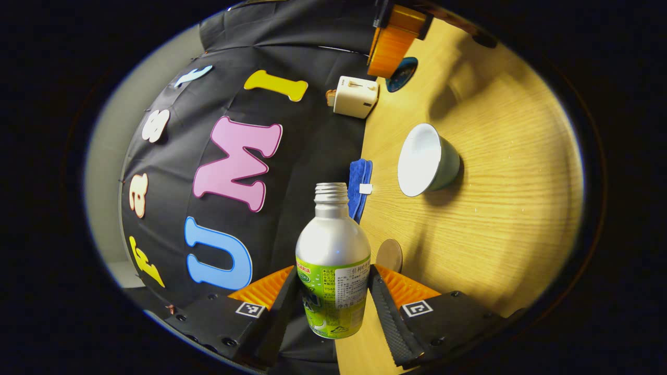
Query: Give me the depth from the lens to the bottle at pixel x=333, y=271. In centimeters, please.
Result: Depth: 9.4cm.
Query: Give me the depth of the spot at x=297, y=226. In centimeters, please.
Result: Depth: 44.7cm.
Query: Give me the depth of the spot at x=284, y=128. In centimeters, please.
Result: Depth: 46.3cm.
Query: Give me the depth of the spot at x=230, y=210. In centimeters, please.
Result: Depth: 40.5cm.
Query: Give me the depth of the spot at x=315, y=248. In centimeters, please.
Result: Depth: 9.9cm.
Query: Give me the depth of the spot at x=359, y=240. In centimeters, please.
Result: Depth: 10.6cm.
